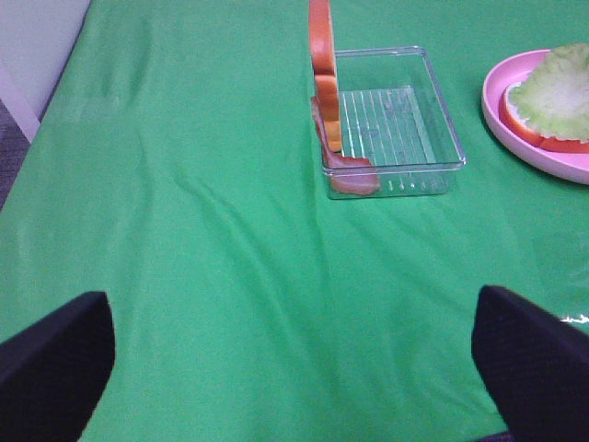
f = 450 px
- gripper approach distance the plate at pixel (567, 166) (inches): 12.3
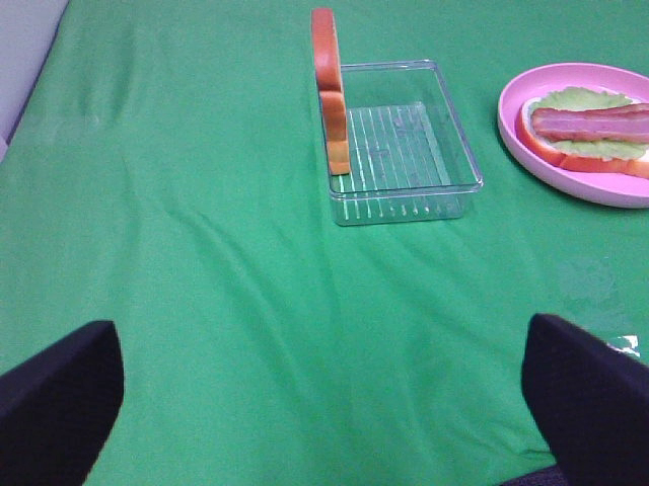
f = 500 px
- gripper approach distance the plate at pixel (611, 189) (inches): 12.6
